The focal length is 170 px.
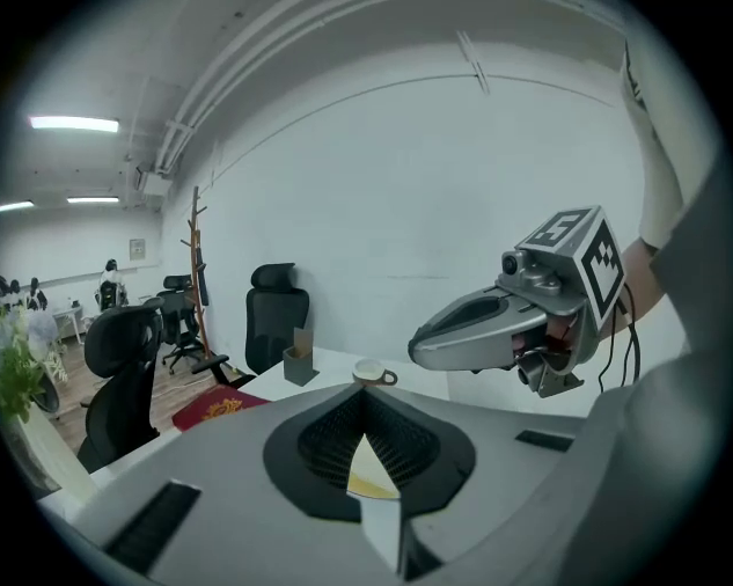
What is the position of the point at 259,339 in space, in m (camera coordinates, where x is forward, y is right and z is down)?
(0.960, -0.660, 0.291)

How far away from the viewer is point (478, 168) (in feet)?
1.854

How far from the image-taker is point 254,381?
47.2cm

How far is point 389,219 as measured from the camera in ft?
2.459

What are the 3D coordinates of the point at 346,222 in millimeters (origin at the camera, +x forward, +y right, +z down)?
(829, -98, -350)

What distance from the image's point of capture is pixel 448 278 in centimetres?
69.4

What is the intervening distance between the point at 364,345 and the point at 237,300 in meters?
1.213

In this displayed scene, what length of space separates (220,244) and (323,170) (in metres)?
1.287

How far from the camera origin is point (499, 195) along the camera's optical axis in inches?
21.89

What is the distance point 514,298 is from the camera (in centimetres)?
11.6

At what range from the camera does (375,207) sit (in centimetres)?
76.3

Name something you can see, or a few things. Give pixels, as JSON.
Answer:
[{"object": "notebook", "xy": [371, 468]}]

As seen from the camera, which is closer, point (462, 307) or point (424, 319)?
point (462, 307)

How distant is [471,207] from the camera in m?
0.611

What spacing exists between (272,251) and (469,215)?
113.7 cm

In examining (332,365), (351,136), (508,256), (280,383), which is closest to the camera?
(508,256)

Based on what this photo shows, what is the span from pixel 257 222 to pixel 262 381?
3.598 feet

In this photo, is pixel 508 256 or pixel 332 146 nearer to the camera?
pixel 508 256
